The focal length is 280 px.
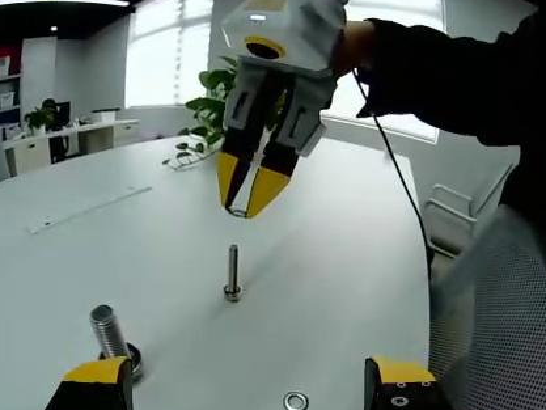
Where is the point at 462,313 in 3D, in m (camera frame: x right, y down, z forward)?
(0.227, 0.115, 0.250)

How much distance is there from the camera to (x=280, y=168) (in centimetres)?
21.7

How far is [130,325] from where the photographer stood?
21.7 centimetres

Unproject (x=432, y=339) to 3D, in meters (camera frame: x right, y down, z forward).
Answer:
(0.191, 0.146, 0.255)

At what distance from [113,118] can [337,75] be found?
12.598 feet

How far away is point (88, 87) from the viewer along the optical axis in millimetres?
4114

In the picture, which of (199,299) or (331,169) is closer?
(199,299)

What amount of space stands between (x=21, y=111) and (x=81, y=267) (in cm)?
550.2

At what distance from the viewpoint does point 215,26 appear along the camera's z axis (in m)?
2.756

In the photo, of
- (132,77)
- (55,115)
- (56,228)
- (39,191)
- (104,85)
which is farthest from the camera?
(104,85)

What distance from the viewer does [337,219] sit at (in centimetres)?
53.2

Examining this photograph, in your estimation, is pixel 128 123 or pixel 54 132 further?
pixel 128 123

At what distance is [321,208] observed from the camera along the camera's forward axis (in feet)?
1.888

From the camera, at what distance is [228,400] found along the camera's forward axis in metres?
0.165

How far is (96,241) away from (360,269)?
1.272 ft

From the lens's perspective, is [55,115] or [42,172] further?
[55,115]

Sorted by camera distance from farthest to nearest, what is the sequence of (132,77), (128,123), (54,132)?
(132,77) → (128,123) → (54,132)

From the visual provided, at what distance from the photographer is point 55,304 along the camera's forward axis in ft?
0.709

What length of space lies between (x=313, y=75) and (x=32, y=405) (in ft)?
1.116

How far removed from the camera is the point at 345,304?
0.291 metres

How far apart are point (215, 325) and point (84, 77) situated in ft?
19.411

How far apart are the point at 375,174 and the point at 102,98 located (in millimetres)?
4848

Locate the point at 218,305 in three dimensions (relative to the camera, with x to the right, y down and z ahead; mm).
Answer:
(-55, 103, 266)
